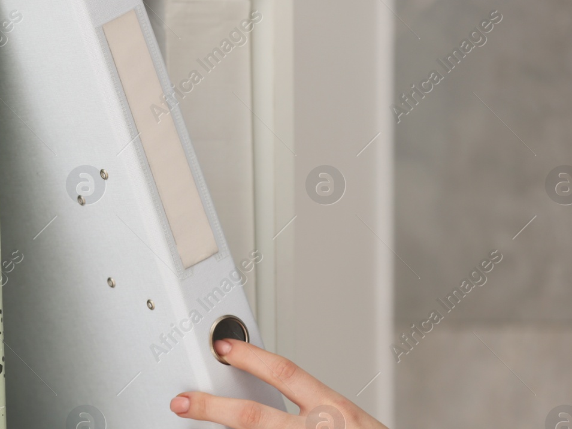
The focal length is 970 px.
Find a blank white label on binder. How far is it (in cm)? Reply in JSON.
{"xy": [160, 140], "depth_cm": 65.1}
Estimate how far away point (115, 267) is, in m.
0.688
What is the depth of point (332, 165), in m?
0.867
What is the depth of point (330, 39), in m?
0.860
